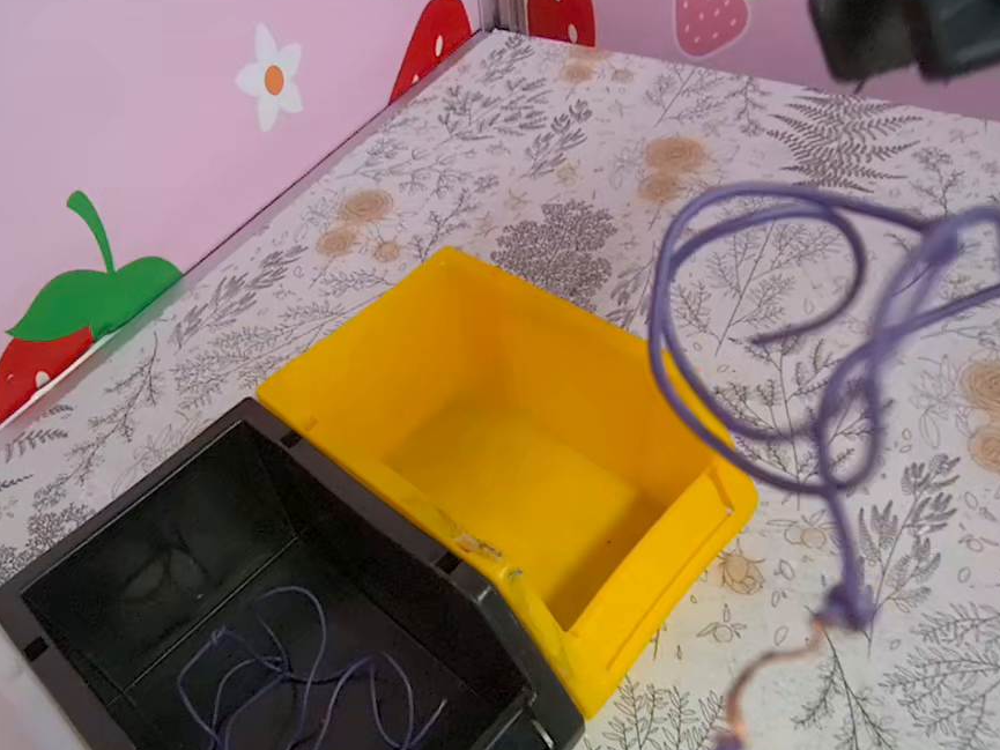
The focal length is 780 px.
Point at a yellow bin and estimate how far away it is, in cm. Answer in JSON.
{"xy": [481, 400], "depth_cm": 40.7}
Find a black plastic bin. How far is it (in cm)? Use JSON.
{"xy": [250, 515], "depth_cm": 33.9}
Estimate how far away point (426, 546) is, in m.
0.268
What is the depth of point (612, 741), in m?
0.298
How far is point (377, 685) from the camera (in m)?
0.320
